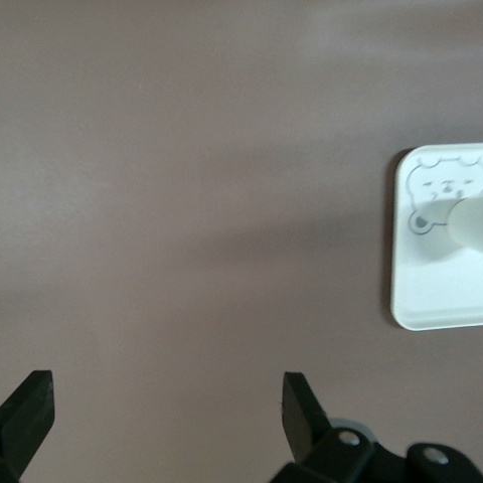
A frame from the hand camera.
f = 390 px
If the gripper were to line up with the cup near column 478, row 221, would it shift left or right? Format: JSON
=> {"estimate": "right"}
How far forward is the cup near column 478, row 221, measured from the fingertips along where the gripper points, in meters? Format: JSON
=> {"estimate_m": 0.255}
